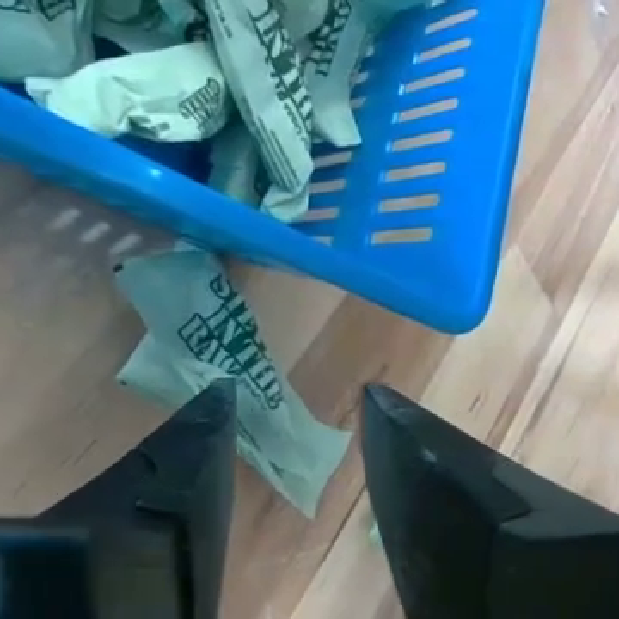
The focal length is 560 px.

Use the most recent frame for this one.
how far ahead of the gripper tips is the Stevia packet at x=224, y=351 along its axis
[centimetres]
2.1 cm
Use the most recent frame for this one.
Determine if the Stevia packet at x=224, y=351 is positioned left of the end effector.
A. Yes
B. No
A. Yes
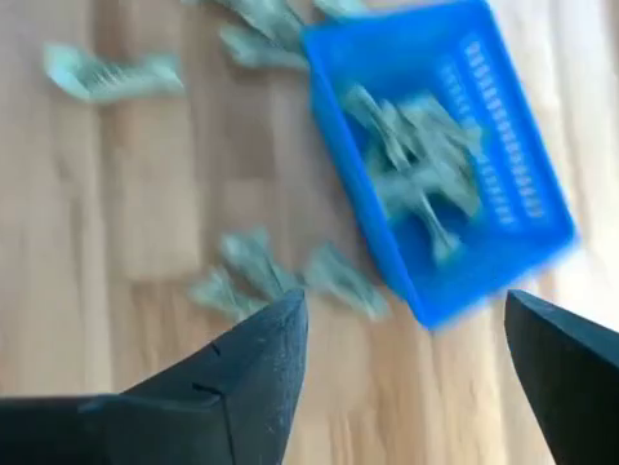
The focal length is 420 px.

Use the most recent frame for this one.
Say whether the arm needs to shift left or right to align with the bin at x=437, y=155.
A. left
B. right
B. right
